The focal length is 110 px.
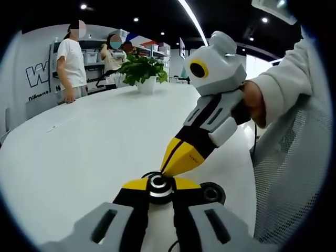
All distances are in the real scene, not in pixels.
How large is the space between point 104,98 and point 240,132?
0.79m

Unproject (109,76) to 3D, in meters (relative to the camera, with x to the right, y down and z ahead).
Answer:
(-0.713, -0.651, 1.173)

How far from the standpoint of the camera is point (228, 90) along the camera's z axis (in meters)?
0.12

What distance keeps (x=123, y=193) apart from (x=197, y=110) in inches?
5.53

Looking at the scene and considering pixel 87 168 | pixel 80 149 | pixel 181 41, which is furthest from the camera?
pixel 181 41

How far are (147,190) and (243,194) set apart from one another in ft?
0.46

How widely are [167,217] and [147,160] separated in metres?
0.10

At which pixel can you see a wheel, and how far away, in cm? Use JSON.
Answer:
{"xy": [159, 190], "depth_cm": 11.1}

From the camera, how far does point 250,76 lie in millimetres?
3452

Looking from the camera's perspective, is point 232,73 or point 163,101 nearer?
point 232,73

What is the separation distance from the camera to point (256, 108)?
4.82 inches

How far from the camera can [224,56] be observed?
101mm

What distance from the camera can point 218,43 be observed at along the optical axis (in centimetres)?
9.6

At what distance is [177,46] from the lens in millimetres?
4280

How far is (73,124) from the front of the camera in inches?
11.54

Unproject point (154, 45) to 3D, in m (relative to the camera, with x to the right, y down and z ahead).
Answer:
(-0.377, -2.677, 2.881)

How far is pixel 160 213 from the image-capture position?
100 millimetres

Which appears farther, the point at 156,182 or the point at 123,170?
the point at 123,170
